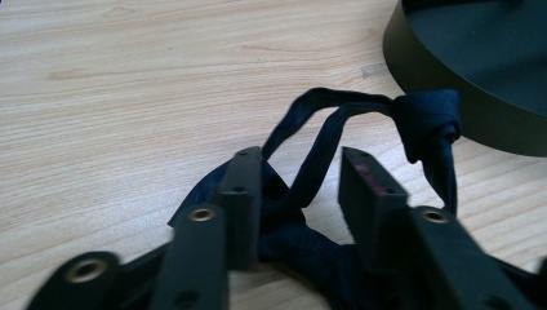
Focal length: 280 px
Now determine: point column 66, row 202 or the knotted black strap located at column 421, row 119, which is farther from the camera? point column 66, row 202
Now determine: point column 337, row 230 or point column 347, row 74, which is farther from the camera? point column 347, row 74
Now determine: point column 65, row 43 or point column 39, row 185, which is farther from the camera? point column 65, row 43
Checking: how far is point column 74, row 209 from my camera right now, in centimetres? 12.4
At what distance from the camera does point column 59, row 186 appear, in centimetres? 12.9
